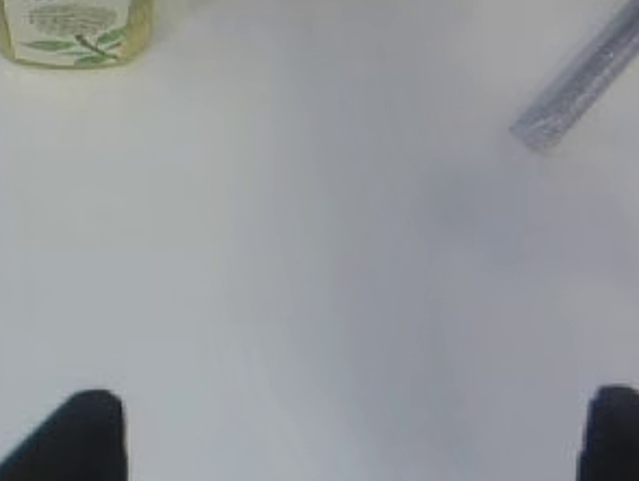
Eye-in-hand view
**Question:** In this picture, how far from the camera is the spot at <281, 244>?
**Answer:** It's about 16.0 in away.

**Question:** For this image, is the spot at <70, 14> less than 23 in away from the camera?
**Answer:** yes

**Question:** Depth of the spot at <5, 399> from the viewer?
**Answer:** Depth: 14.7 in.

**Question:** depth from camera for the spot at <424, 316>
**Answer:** 16.2 in, roughly.

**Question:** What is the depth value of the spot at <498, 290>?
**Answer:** Roughly 16.5 in from the viewpoint.

